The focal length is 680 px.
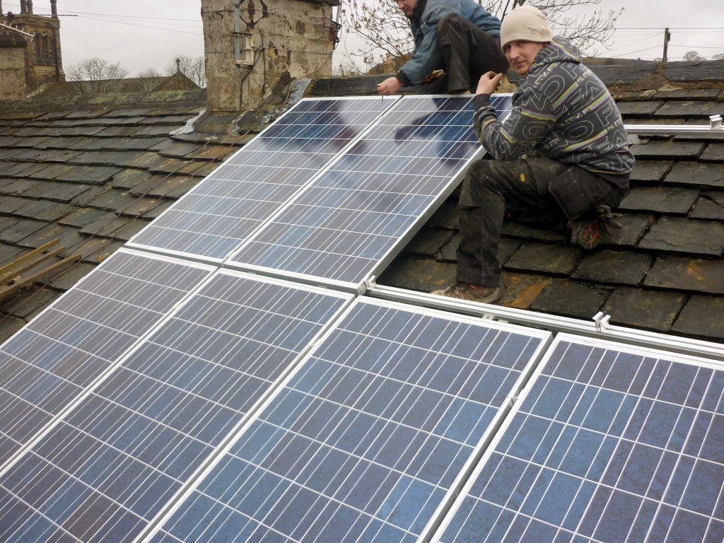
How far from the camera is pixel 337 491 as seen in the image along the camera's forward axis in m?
2.55

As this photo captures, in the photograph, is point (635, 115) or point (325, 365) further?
point (635, 115)

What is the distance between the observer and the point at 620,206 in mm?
3850

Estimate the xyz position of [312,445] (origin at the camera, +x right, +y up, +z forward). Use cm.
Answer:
(-20, -70, 277)

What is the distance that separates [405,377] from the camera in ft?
9.37

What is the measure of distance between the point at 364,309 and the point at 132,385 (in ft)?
4.27

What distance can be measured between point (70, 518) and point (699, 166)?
12.4 feet

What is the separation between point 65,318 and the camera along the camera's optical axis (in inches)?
175

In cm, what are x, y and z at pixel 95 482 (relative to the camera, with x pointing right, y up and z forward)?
(-121, -96, 309)

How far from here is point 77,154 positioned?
8523 mm

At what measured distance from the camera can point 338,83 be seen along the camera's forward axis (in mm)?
6699

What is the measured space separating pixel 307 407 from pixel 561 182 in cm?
172

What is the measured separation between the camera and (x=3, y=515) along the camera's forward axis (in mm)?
3145

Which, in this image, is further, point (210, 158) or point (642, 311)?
point (210, 158)

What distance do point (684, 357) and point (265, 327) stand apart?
6.45 feet

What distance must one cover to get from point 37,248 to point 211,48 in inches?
112

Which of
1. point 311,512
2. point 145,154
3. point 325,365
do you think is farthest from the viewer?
point 145,154

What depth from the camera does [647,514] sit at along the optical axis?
2064 millimetres

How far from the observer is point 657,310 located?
3.14 metres

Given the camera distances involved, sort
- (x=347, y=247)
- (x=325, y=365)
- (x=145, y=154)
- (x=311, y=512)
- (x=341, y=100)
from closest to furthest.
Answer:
(x=311, y=512)
(x=325, y=365)
(x=347, y=247)
(x=341, y=100)
(x=145, y=154)

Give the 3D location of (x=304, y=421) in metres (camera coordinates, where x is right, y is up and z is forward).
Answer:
(-0.24, -0.63, 2.89)

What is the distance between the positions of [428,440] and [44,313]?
315cm

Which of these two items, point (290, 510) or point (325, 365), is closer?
point (290, 510)
